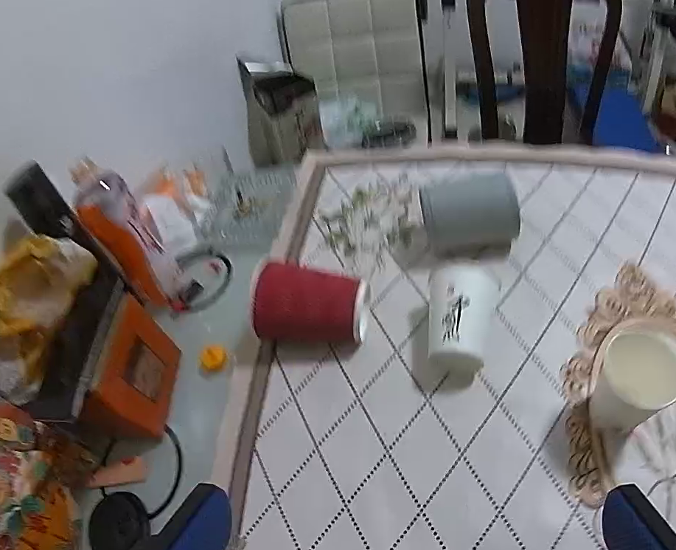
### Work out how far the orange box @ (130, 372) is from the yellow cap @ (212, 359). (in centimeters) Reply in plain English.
Roughly 10.2 cm.

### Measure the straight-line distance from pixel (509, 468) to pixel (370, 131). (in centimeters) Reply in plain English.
About 107.2 cm.

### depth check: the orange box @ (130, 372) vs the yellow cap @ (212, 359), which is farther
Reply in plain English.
Looks like the yellow cap.

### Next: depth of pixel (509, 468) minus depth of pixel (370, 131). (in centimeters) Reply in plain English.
Just about -90.2 cm.

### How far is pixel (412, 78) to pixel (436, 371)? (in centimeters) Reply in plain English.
Just about 107.9 cm.

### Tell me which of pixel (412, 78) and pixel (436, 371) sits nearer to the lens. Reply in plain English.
Going with pixel (436, 371).

